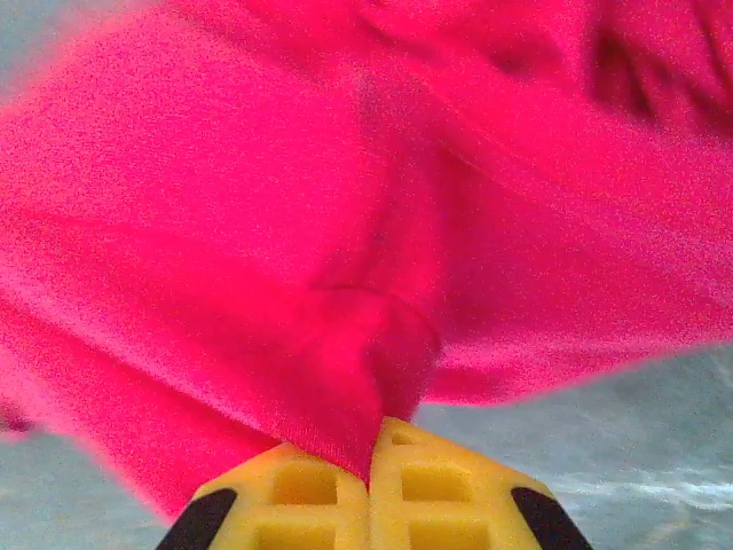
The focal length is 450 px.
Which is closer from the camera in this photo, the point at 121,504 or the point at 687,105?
the point at 687,105

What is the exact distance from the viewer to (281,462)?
71 millimetres

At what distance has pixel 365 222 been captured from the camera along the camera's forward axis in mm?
152

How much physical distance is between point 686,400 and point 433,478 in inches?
4.26

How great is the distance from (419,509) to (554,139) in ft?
0.360

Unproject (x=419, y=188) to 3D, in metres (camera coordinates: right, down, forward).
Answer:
(0.016, -0.028, 0.151)

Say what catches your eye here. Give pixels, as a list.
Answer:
- t-shirt (286, 229)

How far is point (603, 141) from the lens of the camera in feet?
0.407

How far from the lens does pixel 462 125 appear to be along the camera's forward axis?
0.141 metres

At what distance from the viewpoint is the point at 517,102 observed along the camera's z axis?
0.434 ft

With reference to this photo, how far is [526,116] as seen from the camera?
132mm

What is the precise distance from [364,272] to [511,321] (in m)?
0.050

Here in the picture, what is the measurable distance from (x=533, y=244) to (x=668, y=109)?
0.165 feet

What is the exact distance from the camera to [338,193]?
15.7 centimetres

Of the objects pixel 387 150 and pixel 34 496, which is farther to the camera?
pixel 34 496

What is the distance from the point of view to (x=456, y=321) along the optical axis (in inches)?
5.76

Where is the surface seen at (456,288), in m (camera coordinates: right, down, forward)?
(0.028, 0.006, 0.147)

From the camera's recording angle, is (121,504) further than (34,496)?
No
